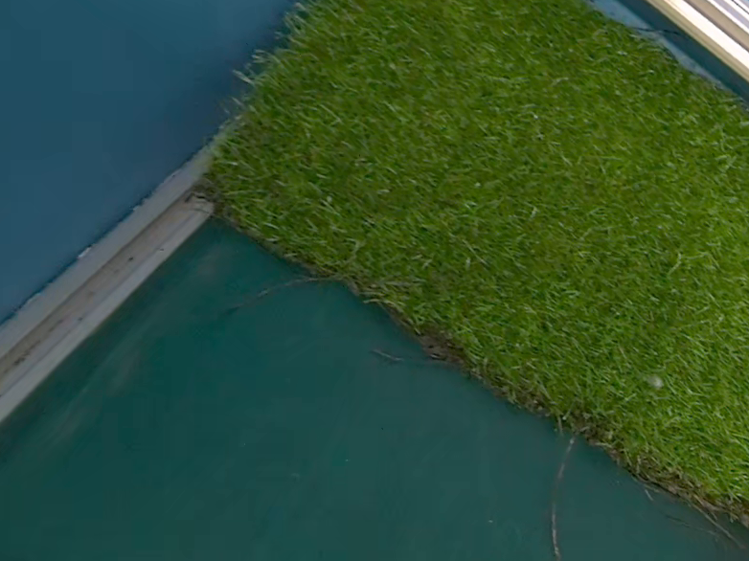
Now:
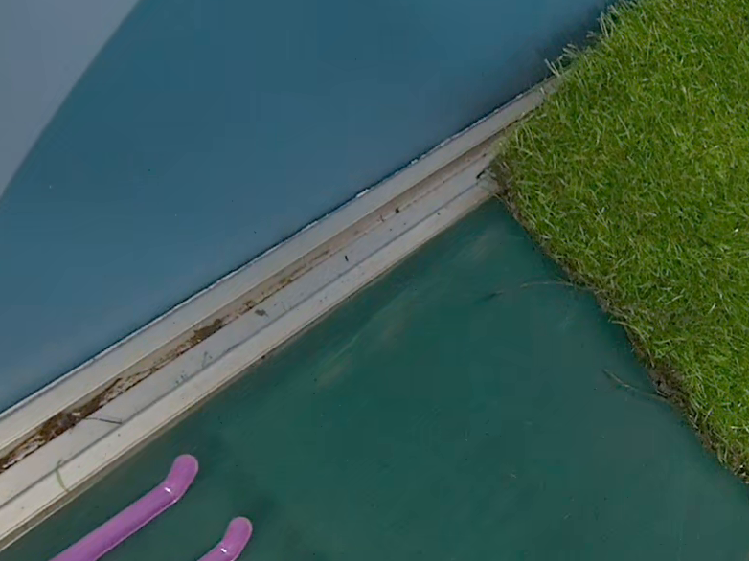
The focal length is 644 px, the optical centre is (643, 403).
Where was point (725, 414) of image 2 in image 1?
[505, 357]
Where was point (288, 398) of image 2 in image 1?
[21, 467]
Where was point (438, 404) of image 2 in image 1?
[194, 429]
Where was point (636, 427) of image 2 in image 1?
[419, 395]
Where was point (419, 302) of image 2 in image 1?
[150, 338]
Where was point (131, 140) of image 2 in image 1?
out of view
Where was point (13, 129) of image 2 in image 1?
out of view
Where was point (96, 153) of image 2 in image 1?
out of view
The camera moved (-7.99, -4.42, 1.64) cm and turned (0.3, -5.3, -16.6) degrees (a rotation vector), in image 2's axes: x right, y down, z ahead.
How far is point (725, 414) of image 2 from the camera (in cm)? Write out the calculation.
In image 1: (505, 357)
Lens distortion: small
Without the rotation = (505, 357) rotated by (-0.3, 5.3, 16.6) degrees = (584, 333)
Disparity in x = 584 - 725 = -141 px
Pixels from centre = 584 - 643 = -59 px
Depth = (focal length * move right - pixels from centre * move ahead) / disparity = (644 * (-7.99) - (-59) * 1.64) / (-141) = (-5145.56 - (-96.76)) / (-141) = -5048.8 / (-141) = 35.8 cm
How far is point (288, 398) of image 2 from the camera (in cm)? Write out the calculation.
In image 1: (21, 467)
Lens distortion: small
Without the rotation = (21, 467) rotated by (-0.3, 5.3, 16.6) degrees = (133, 307)
Disparity in x = 133 - 288 = -155 px
Pixels from centre = 133 - 643 = -510 px
Depth = (focal length * move right - pixels from centre * move ahead) / disparity = (644 * (-7.99) - (-510) * 1.64) / (-155) = (-5145.56 - (-836.4)) / (-155) = -4309.16 / (-155) = 27.8 cm
